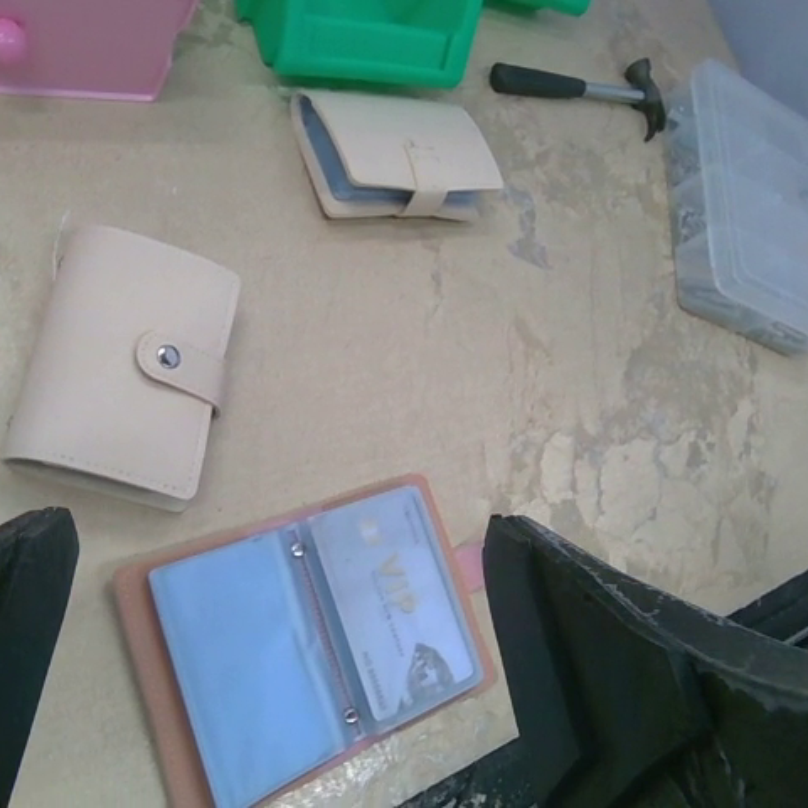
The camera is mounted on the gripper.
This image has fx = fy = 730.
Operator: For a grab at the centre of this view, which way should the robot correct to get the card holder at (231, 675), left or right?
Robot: Left
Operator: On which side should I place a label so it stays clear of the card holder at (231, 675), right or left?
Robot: Right
